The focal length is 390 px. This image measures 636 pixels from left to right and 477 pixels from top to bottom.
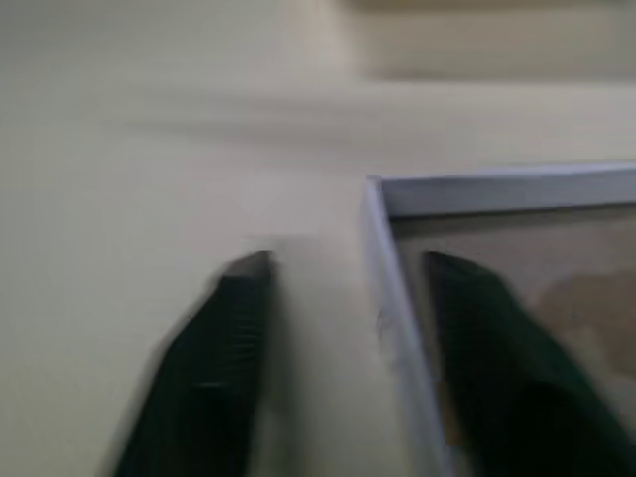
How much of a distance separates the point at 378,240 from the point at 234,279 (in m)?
0.04

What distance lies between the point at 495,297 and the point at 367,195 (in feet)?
0.14

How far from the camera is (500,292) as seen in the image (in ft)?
0.24

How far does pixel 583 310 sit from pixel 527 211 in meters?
0.03

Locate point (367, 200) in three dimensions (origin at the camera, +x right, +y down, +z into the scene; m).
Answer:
(0.015, -0.010, 0.105)

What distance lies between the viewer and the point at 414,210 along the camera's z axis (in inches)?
4.36

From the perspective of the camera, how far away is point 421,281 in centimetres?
10.6

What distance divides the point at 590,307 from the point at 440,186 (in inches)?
2.23

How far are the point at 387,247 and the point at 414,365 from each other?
1.09 inches

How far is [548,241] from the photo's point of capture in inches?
4.75

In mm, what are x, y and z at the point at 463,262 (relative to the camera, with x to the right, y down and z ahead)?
(33, 5, 86)

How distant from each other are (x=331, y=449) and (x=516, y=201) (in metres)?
0.09

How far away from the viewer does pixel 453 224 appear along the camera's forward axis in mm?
117

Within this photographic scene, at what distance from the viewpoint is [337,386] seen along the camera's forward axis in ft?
0.31

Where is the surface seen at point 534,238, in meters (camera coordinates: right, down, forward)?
(0.069, 0.000, 0.121)

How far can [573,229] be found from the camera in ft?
0.41

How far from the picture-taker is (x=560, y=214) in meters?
0.13

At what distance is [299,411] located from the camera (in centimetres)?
9.0
